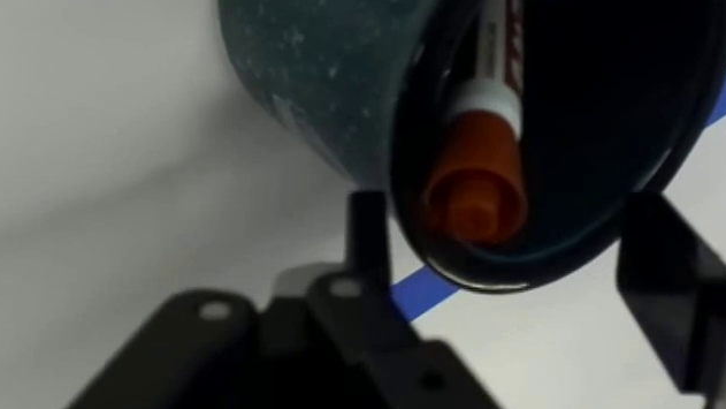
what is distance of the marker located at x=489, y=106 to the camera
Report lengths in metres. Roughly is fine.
It's 0.17 metres away.
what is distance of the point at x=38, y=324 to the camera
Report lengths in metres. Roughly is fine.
It's 0.24 metres away.
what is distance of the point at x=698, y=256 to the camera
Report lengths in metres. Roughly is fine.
It's 0.14 metres away.
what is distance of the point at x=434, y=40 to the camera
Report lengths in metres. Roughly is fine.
It's 0.15 metres away.
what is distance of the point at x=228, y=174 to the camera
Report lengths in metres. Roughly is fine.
It's 0.25 metres away.
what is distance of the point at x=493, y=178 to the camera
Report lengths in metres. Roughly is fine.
It's 0.16 metres away.
